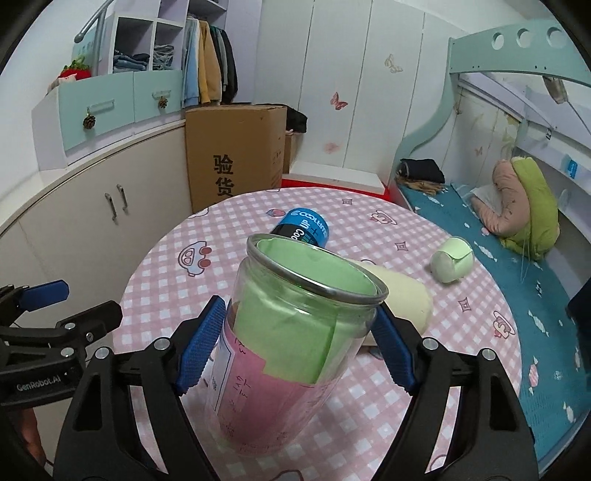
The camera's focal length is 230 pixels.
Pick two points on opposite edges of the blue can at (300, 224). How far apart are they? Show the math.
Real span: about 6.0 cm
Edges: (282, 219), (329, 232)
Span in pixels = sqrt((329 - 282)^2 + (232 - 219)^2) = 49 px
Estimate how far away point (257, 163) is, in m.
0.997
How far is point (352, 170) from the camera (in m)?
1.638
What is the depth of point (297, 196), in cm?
45.5
